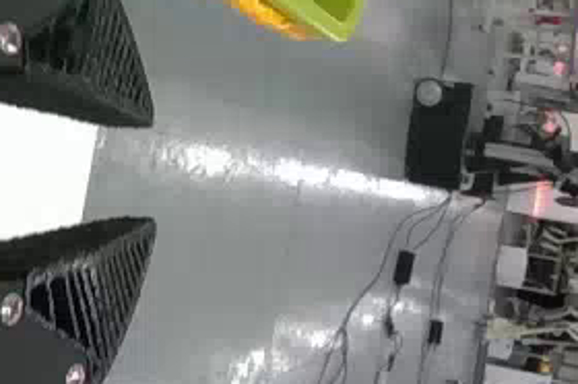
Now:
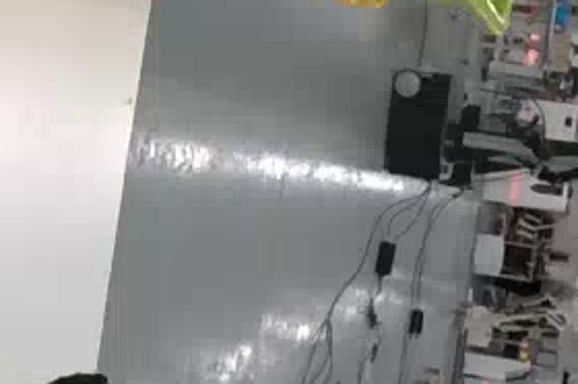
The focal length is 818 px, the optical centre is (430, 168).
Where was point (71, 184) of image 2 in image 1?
[27, 184]
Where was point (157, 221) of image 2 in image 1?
[168, 225]
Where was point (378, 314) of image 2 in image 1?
[396, 323]
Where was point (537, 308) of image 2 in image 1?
[559, 322]
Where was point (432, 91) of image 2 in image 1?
[454, 101]
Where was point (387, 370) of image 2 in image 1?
[403, 380]
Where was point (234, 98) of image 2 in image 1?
[250, 103]
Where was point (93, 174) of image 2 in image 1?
[53, 174]
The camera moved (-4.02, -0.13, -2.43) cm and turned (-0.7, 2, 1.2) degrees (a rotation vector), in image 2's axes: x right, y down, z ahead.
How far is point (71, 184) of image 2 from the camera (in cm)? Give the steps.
Match in image 1: (27, 184)
Lens distortion: small
Corrected for the turn = (27, 184) rotated by (0.7, -2, -1.2) degrees = (-9, 183)
Shift in x = -9 − 71 = -80 px
Pixels from centre = -9 − 430 = -439 px
Depth = (focal length × move right − pixels from centre × move ahead) / shift = (818 × (-4.02) − (-439) × (-2.43)) / (-80) = (-3288.36 − 1066.77) / (-80) = -4355.13 / (-80) = 54.4 cm
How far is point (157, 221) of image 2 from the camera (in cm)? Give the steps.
Match in image 1: (168, 225)
Lens distortion: small
Corrected for the turn = (168, 225) rotated by (0.7, -2, -1.2) degrees = (138, 221)
Shift in x = 138 − 157 = -19 px
Pixels from centre = 138 − 430 = -292 px
Depth = (focal length × move right − pixels from centre × move ahead) / shift = (818 × (-4.02) − (-292) × (-2.43)) / (-19) = (-3288.36 − 709.56) / (-19) = -3997.92 / (-19) = 210.4 cm
